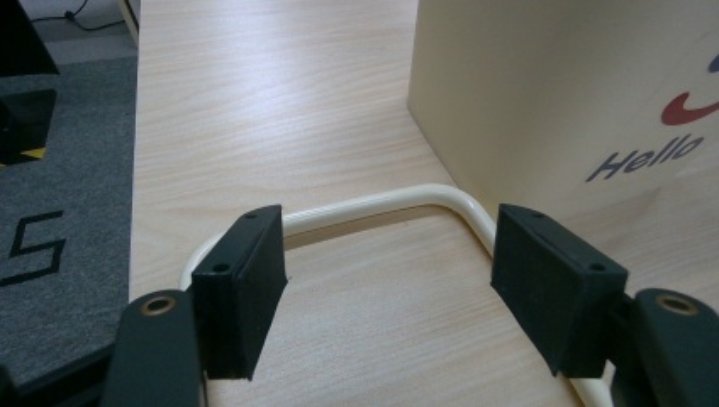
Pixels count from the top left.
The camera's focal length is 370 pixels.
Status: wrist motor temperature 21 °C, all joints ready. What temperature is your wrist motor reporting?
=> 21 °C
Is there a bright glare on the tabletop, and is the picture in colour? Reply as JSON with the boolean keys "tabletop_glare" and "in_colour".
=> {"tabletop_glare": true, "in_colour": true}
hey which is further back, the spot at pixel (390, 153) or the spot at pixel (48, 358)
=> The spot at pixel (48, 358)
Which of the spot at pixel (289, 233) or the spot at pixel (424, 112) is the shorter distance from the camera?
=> The spot at pixel (289, 233)
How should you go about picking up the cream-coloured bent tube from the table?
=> Close the jaws gently around one straight section of the tube and lift it slowly so it doesn't twist or knock anything nearby.
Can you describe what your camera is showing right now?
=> Two dark gripper fingers are open over a light wood-grain tabletop with a cream bent tube on it, beside a beige boxy object printed with 'Hello', and a grey floor shows at the left.
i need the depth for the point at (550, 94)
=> Approx. 14.6 cm
